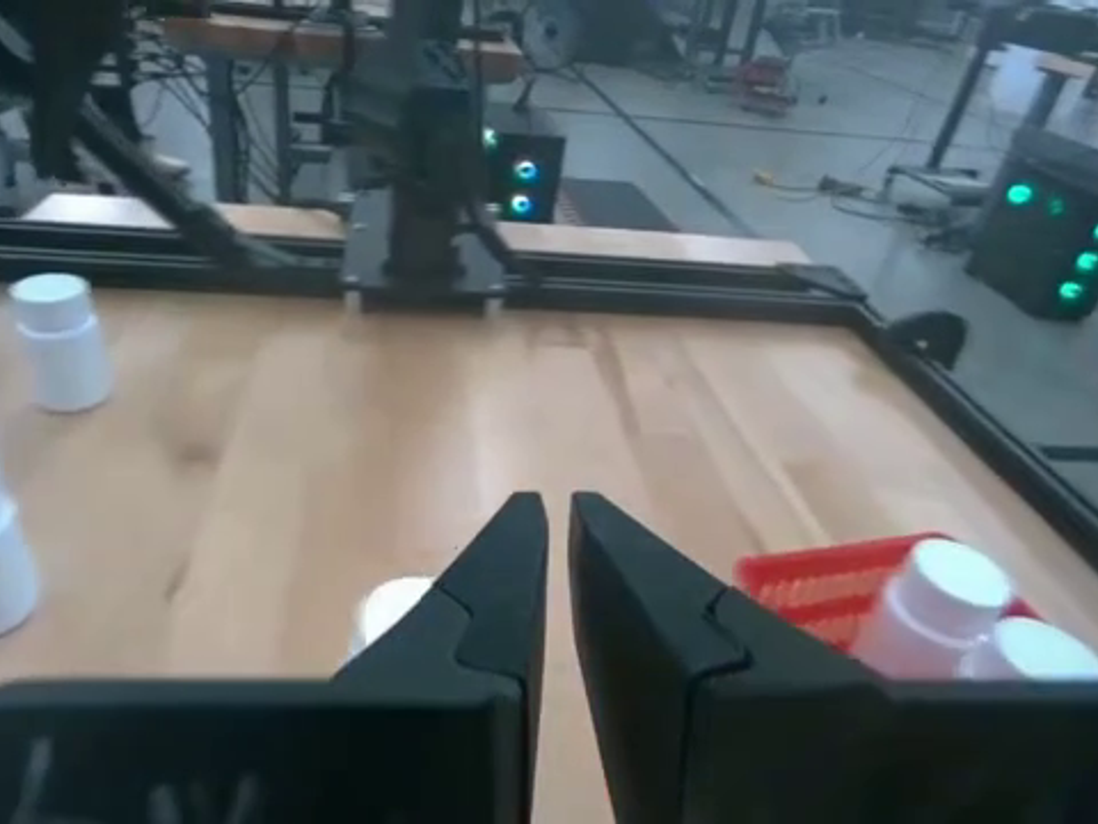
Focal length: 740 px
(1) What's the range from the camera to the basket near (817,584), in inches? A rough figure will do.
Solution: 12 in
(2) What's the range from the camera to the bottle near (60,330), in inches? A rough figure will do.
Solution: 16 in
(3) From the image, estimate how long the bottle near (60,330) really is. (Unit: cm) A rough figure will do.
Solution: 8 cm
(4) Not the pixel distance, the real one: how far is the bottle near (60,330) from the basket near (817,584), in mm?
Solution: 403 mm
